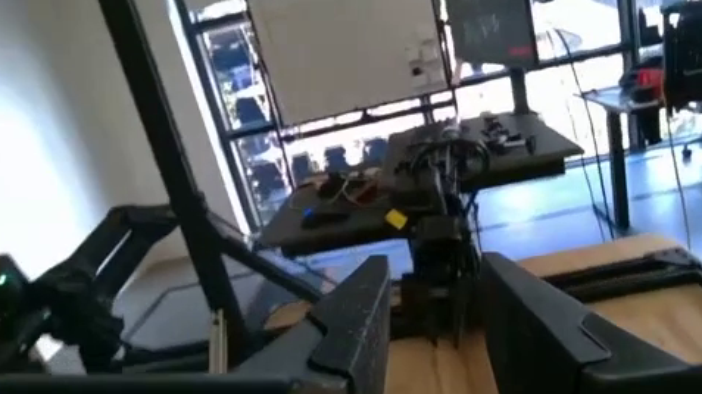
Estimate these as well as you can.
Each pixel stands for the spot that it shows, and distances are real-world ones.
The point at (178, 252) and the point at (346, 330) sit about 4.2 m from each other.
Measured point to point, the point at (387, 97) and the point at (688, 187) are 2.1 m apart.
The distance from the camera to the point at (211, 258) is 0.7 m.
The point at (688, 187) appears at a camera distance of 3.0 m.
